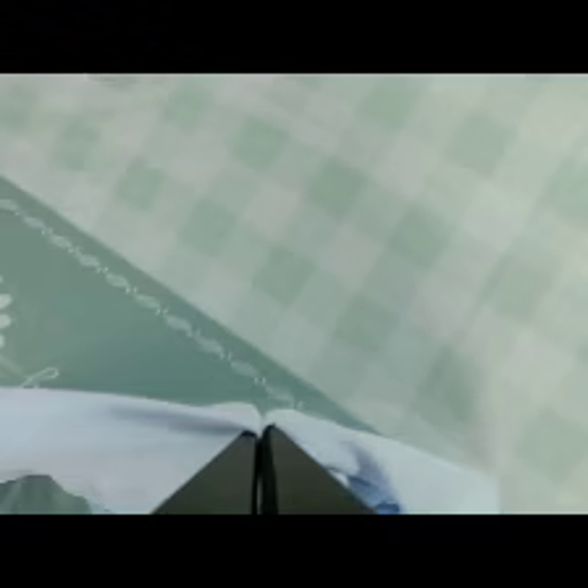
Pick the farther one: pixel column 311, row 489 or pixel column 90, row 200.
=> Pixel column 90, row 200
in the picture how much farther away pixel column 32, row 150 is than pixel column 452, row 418
=> 120 millimetres
what is distance of pixel column 342, row 101 to the camera
=> 502 millimetres
How far from the camera would you say pixel column 101, row 227 is?
=> 543 millimetres
Distance between pixel column 426, row 187 and pixel column 90, row 200 please
=> 294 millimetres
How far away does pixel column 426, row 187 sit from the point where this was shot?
=> 475 millimetres
Estimate the true distance between pixel column 452, row 418 and pixel column 342, row 101.
=> 273 millimetres
Estimate the distance that separates pixel column 101, row 227 and pixel column 311, row 489.
=> 446 millimetres
